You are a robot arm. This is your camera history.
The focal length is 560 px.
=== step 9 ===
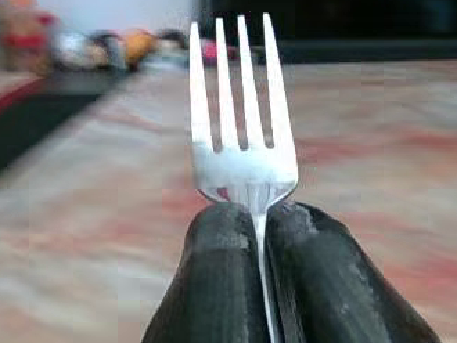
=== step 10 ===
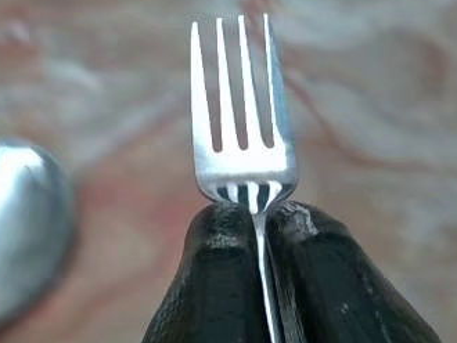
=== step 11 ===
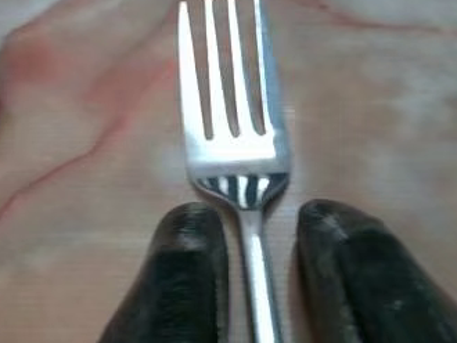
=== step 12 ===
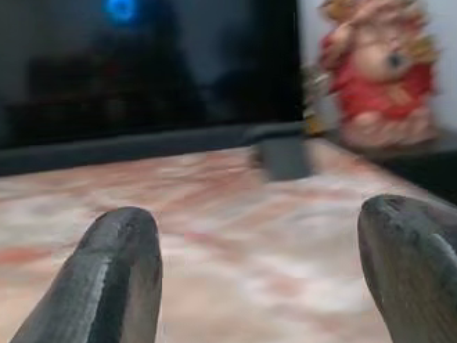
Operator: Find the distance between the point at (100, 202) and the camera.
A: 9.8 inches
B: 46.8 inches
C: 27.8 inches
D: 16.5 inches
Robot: C: 27.8 inches
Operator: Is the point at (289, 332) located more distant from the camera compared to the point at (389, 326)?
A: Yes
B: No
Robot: A: Yes
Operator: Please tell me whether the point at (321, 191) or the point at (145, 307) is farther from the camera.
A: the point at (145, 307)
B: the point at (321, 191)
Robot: B: the point at (321, 191)
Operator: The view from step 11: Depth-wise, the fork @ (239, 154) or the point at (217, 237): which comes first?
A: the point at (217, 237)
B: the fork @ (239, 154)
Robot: A: the point at (217, 237)
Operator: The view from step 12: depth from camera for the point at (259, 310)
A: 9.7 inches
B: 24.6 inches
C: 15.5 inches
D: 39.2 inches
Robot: C: 15.5 inches
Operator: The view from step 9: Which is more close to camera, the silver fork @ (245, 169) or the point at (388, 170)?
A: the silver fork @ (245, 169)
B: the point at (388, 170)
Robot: A: the silver fork @ (245, 169)
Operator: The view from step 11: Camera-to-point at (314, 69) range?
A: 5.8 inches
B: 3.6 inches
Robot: A: 5.8 inches
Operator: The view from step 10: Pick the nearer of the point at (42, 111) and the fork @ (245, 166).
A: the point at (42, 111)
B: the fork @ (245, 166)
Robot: B: the fork @ (245, 166)
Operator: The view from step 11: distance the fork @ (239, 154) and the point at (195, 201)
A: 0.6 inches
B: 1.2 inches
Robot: A: 0.6 inches
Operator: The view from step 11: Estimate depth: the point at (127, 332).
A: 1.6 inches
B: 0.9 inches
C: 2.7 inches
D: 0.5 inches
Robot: C: 2.7 inches
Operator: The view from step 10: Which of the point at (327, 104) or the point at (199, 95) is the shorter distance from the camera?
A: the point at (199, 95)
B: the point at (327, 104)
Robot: A: the point at (199, 95)
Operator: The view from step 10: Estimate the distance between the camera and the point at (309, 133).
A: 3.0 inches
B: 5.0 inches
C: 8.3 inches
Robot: C: 8.3 inches
